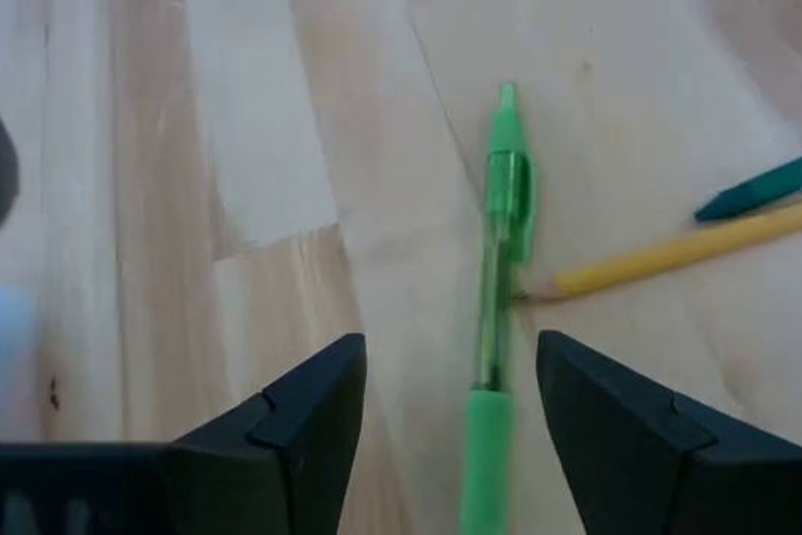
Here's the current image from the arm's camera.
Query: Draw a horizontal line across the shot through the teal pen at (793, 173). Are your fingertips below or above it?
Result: below
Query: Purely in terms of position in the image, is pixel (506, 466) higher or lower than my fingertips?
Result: lower
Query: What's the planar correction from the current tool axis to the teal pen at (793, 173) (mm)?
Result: right by 96, up by 36
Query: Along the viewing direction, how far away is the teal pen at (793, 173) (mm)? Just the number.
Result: 132
